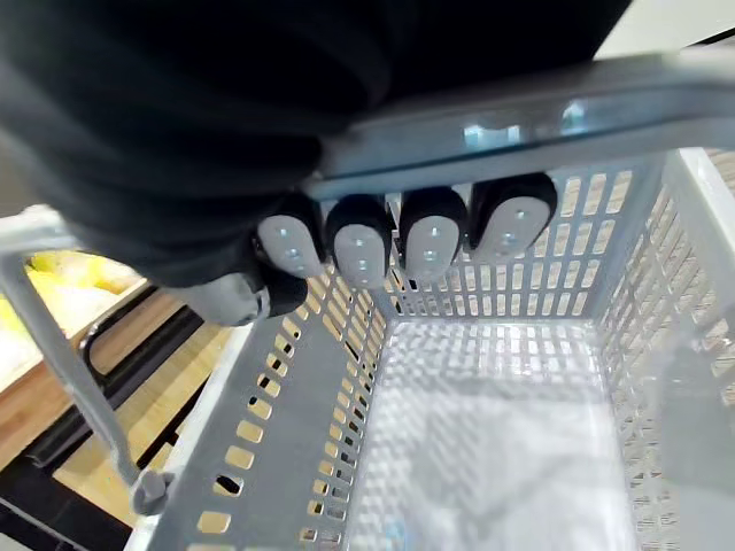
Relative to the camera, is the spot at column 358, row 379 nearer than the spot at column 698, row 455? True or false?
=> False.
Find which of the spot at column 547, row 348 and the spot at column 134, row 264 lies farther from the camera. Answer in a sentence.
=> My answer is the spot at column 547, row 348.
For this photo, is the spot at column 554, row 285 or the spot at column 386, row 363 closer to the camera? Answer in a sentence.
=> The nearer one is the spot at column 554, row 285.
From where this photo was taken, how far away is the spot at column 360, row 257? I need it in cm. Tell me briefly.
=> About 8.2 cm.
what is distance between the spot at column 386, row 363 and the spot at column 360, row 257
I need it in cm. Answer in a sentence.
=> It's about 30.8 cm.
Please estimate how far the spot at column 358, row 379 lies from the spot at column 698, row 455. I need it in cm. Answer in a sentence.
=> The distance is about 24.2 cm.
